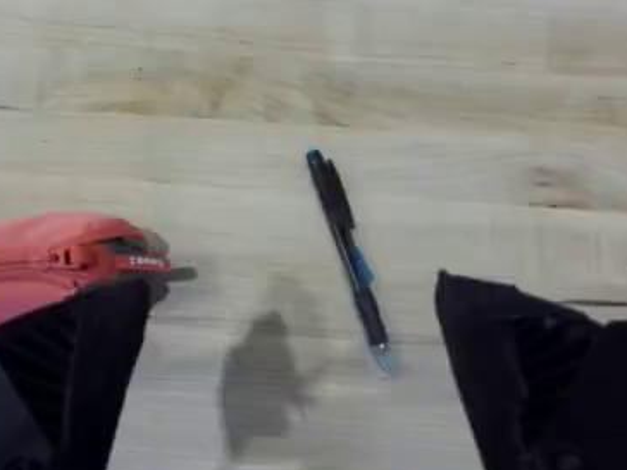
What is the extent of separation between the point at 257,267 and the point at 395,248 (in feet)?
0.283

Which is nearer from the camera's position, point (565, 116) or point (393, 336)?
point (393, 336)

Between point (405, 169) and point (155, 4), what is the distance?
206 mm

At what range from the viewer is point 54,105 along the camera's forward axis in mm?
416

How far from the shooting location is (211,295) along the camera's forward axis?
38.7 centimetres

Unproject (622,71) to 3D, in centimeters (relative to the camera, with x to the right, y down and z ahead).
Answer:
(20.0, -10.6, 41.9)

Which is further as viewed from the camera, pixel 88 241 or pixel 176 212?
pixel 176 212

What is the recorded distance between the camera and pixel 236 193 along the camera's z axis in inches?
15.81

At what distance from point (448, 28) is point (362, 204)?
0.444ft

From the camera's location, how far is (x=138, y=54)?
1.391 ft

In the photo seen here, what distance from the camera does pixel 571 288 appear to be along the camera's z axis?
387mm

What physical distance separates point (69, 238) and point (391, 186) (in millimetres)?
197

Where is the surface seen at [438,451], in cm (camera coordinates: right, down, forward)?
(7.2, 12.6, 36.6)

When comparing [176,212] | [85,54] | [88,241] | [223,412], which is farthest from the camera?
[85,54]

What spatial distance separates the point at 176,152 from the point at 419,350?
0.649ft

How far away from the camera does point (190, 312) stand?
38.4 centimetres

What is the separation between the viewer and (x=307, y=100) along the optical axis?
1.363 ft

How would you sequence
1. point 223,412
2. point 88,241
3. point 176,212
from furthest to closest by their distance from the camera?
point 176,212, point 223,412, point 88,241

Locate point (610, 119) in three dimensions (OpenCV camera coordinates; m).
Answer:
(0.189, -0.074, 0.411)

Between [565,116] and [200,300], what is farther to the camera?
[565,116]

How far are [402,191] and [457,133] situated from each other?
0.175ft

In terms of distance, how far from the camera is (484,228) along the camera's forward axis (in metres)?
0.396

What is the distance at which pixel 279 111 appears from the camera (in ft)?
1.359
